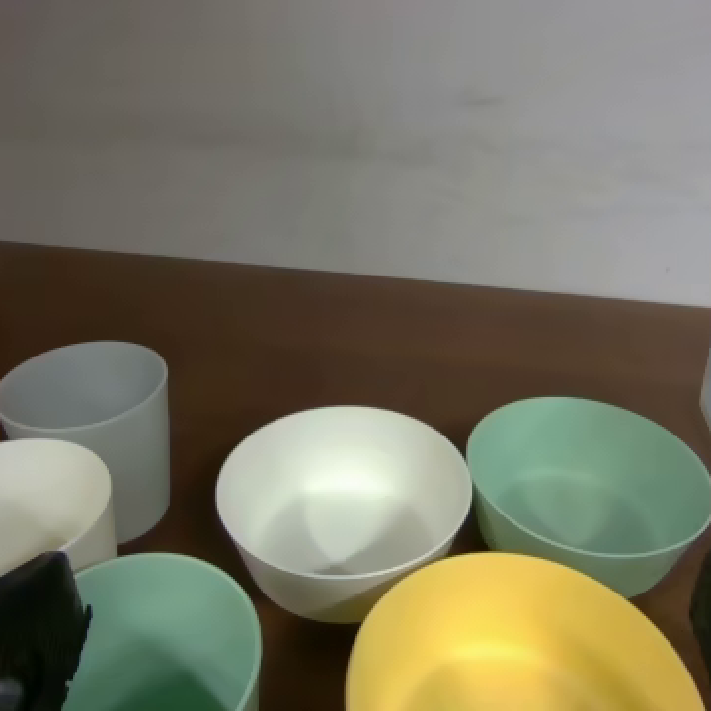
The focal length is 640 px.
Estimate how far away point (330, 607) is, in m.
0.267
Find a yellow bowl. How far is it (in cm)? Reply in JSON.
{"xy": [496, 632], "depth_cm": 26.6}
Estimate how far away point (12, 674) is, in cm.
7.9
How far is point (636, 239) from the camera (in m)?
0.582
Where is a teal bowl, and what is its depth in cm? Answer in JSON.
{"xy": [593, 484], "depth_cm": 36.9}
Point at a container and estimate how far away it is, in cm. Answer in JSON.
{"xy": [342, 482], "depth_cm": 35.6}
